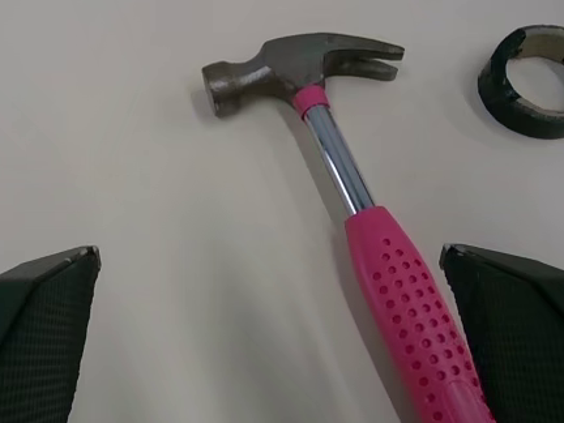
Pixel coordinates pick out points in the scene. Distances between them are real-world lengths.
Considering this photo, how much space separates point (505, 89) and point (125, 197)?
149mm

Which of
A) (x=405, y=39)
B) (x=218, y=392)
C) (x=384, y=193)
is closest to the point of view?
(x=218, y=392)

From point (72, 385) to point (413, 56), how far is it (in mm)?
187

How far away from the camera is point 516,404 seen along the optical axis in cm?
8.1

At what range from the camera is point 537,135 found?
197 mm

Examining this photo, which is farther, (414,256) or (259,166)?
(259,166)

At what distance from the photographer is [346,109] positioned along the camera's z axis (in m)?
0.208

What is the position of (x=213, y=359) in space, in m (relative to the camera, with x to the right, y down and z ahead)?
(-0.023, 0.050, 0.168)

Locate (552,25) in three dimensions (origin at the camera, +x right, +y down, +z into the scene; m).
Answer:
(0.110, -0.076, 0.220)

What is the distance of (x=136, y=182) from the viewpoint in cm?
20.0

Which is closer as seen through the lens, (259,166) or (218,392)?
(218,392)

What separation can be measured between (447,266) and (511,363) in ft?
0.083

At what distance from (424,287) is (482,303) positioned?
72 millimetres

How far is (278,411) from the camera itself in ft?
0.525

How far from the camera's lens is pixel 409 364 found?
15.4 cm

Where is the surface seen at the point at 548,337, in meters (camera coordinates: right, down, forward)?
(0.036, 0.017, 0.073)

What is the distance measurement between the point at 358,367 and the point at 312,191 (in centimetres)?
6.6

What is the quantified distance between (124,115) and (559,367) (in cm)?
18.8

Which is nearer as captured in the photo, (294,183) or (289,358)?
(289,358)

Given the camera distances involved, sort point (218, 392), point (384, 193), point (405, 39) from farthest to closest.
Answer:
1. point (405, 39)
2. point (384, 193)
3. point (218, 392)

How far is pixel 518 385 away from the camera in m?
0.080

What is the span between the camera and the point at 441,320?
0.157 m

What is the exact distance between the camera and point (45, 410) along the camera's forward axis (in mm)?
70
